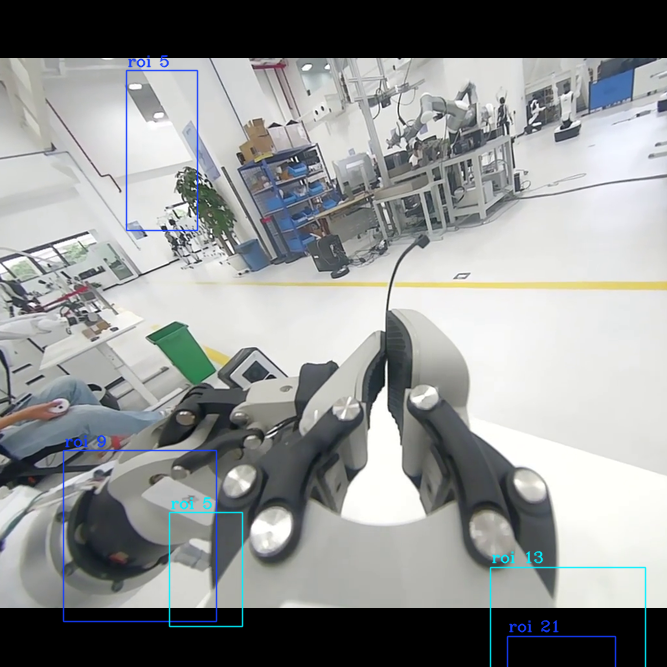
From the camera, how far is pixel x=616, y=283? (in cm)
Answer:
142
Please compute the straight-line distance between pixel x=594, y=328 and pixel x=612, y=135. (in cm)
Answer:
501
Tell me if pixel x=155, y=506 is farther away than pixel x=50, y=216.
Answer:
no
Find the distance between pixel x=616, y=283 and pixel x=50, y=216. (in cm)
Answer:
852
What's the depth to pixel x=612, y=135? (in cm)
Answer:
376
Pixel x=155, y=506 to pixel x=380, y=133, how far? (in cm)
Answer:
473
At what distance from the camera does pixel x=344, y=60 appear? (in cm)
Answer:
338
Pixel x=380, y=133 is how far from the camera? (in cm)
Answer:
387
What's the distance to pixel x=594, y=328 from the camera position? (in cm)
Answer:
125
